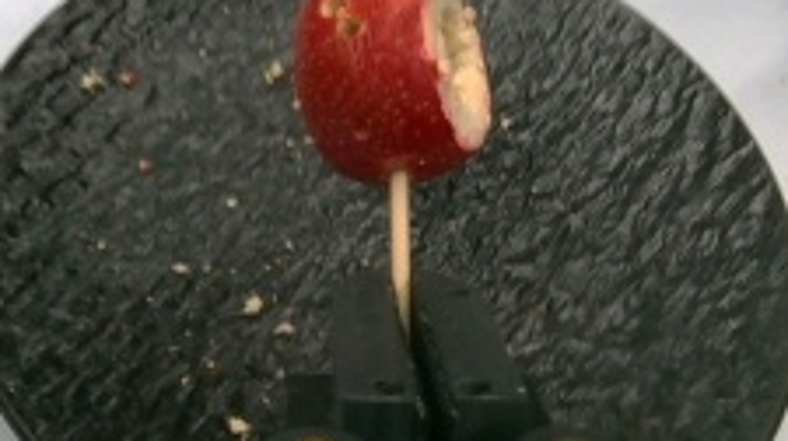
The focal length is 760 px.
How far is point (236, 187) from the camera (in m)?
0.199
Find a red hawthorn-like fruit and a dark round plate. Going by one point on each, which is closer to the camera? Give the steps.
Red hawthorn-like fruit: pixel (390, 68), depth ≈ 8.9 cm
Dark round plate: pixel (155, 211), depth ≈ 19.0 cm
Depths: 8.9 < 19.0
Closer: red hawthorn-like fruit
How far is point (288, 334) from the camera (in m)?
0.179
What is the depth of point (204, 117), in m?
0.208
